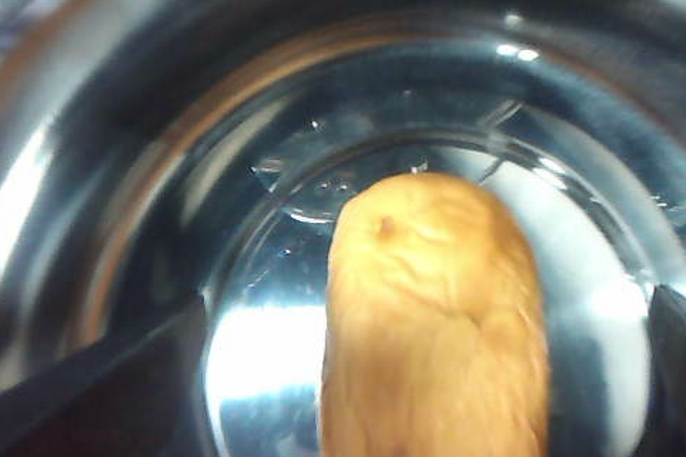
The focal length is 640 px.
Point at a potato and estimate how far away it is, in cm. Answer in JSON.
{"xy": [437, 383], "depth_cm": 12.7}
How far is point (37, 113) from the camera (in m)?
0.130
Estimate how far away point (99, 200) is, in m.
0.153
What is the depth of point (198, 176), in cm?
17.1
